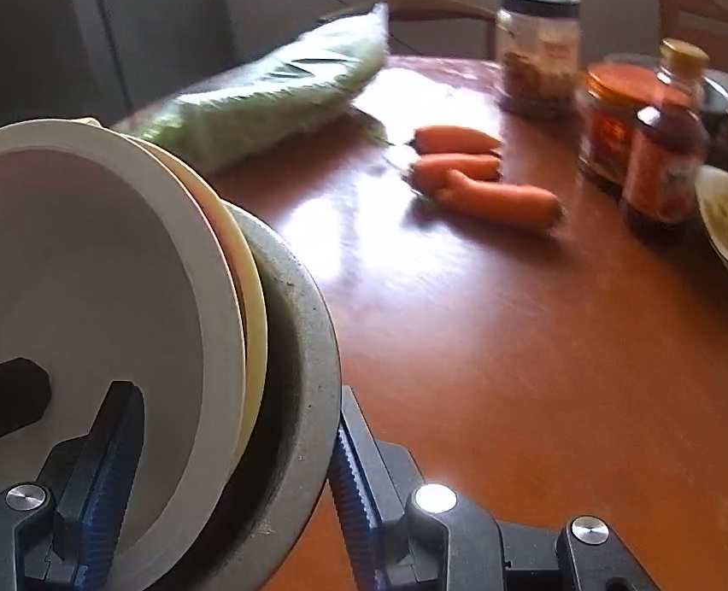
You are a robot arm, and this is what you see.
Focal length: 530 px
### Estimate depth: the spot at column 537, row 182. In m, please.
0.459 metres

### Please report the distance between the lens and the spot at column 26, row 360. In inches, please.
4.8 inches

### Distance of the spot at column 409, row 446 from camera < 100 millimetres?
No

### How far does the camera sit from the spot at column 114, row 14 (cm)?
82.9 centimetres

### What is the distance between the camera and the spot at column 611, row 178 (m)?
0.436 metres

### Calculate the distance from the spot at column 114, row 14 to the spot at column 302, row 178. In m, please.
0.697 metres

